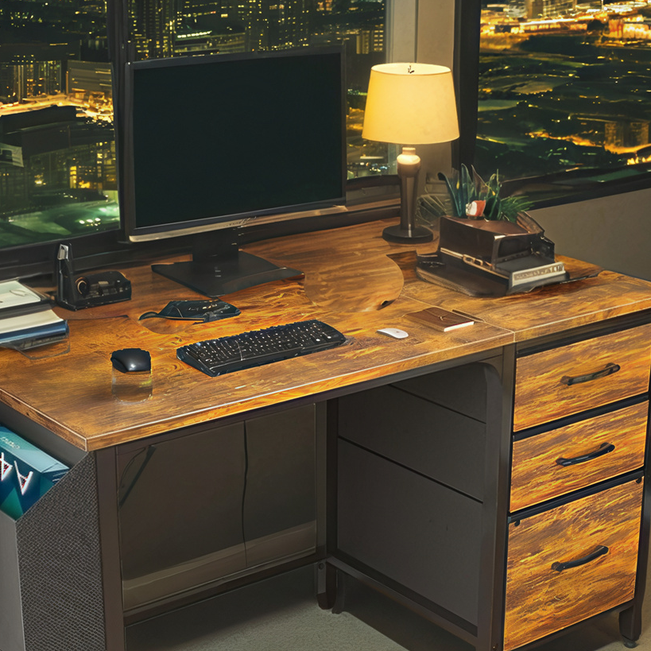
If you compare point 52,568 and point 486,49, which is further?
point 486,49

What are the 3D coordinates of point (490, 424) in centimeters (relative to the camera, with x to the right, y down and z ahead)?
(35, 21, 261)

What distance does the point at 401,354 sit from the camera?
2411 mm

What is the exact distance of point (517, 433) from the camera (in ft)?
8.63

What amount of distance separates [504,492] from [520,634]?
0.37 m

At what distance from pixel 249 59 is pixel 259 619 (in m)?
1.40

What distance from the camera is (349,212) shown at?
337cm

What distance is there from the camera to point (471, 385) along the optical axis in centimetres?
266

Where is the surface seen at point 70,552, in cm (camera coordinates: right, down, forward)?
(-44, 39, 211)

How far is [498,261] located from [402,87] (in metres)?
0.53

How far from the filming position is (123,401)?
2.16 m

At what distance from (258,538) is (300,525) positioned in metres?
0.14

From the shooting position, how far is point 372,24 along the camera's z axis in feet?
11.1

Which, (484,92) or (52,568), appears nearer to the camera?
(52,568)

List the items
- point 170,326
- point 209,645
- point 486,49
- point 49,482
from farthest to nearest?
point 486,49
point 209,645
point 170,326
point 49,482

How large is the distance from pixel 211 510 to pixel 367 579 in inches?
17.7

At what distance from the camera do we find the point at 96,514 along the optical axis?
2.10m

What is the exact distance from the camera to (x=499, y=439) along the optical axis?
8.57 ft

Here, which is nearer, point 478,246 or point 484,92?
point 478,246

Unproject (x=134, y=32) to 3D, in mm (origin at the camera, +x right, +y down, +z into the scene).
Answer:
(-456, -699, 2961)

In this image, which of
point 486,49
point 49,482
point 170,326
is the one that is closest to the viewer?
point 49,482

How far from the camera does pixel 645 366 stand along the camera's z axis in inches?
112

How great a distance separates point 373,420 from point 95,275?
75 centimetres
